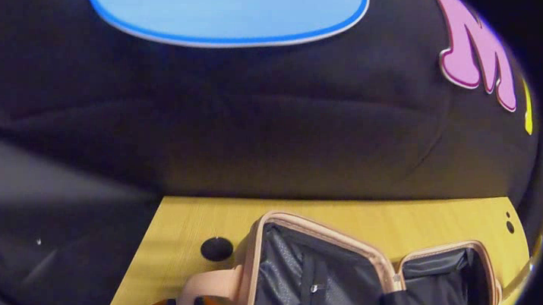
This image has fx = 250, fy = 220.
Find the distance between pixel column 288, row 73 and the camera. I need it in cm. Answer: 26.2 centimeters
How much farther from the viewer is pixel column 139, row 127 than pixel column 173, row 62, in cm? Answer: 6.3 centimeters
How far apart are pixel column 64, row 259 and pixel column 387, row 212 in real space, point to point, in cm? Answer: 72.4 centimeters
From where the camera sits, does pixel column 155, row 249 lie nearer than pixel column 387, row 212? Answer: yes
Is it pixel column 64, row 259 or pixel column 213, row 48 that's closer to the camera? Answer: pixel column 213, row 48
Estimate, in the real 3D scene, the distance from pixel column 139, row 127 to pixel column 155, row 249. I need it in cm. Answer: 24.4 centimeters
